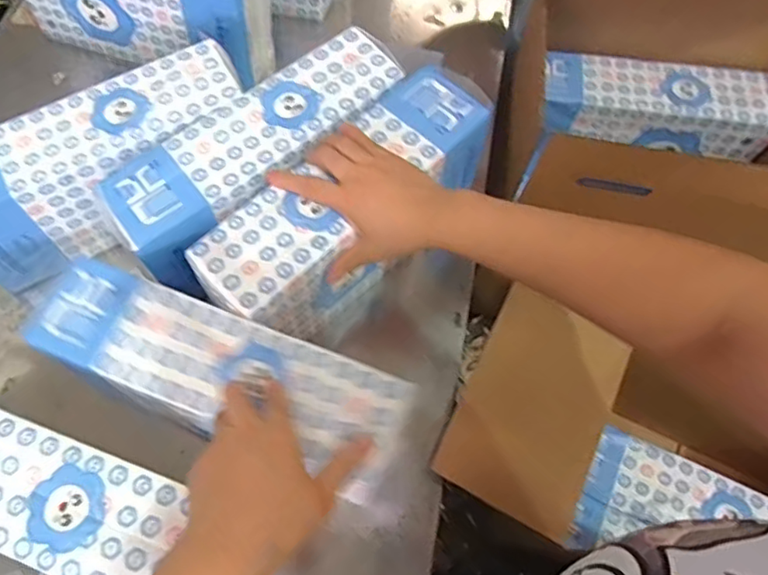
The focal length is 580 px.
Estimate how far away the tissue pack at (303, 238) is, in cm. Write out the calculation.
Edge pixels: (227, 310), (486, 103)
Real size ~ 34.0 cm
Apparent size = sqrt((486 - 227)**2 + (310 - 103)**2) = 332 px
Depth = focal length * real size / apparent size = 580 * 34.0 / 332 = 59.4 cm
